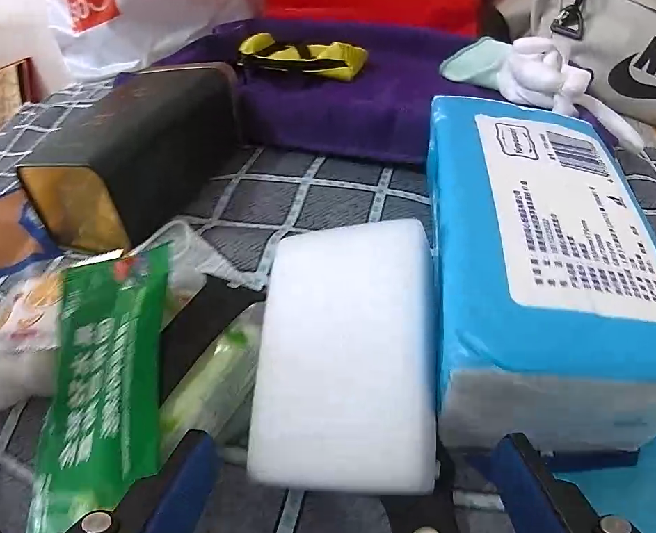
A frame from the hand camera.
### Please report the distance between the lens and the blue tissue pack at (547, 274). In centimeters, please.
11.3 cm.

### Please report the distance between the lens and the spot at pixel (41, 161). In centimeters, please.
17.7 cm.

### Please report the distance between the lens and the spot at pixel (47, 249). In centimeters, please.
22.2 cm.

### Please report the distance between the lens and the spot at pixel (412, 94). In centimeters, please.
32.2 cm.

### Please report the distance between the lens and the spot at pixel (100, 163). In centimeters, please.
16.9 cm.

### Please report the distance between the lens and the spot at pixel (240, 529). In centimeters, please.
11.7 cm.

